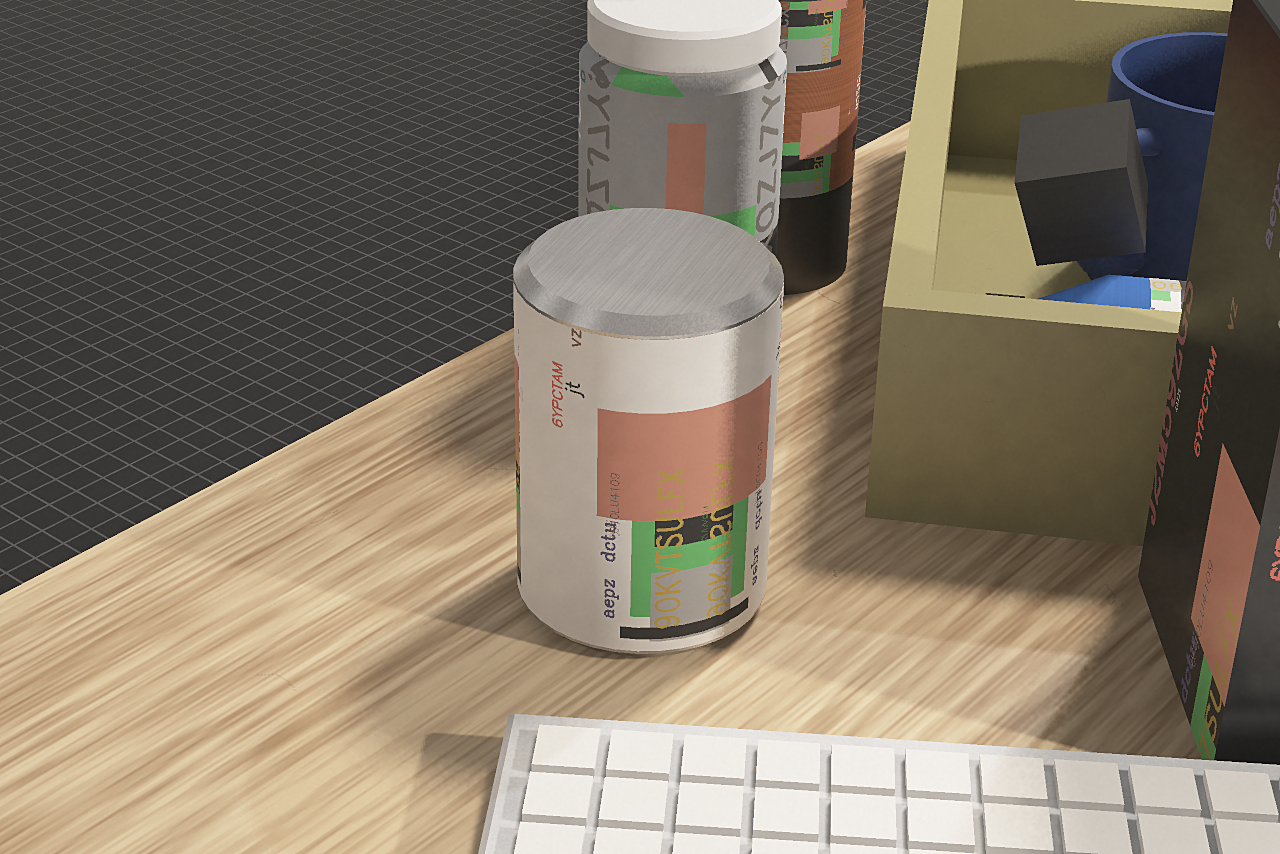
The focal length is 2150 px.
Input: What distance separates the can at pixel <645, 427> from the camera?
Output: 22.5 inches.
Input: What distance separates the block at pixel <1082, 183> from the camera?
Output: 27.8 inches.
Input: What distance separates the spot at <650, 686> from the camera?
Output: 23.7 inches.
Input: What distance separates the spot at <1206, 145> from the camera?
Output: 29.7 inches.
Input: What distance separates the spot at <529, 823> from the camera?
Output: 20.8 inches.
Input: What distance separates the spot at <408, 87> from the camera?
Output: 101.5 inches.
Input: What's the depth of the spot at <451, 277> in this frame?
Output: 84.6 inches.
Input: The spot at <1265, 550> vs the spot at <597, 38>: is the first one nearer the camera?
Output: Yep.
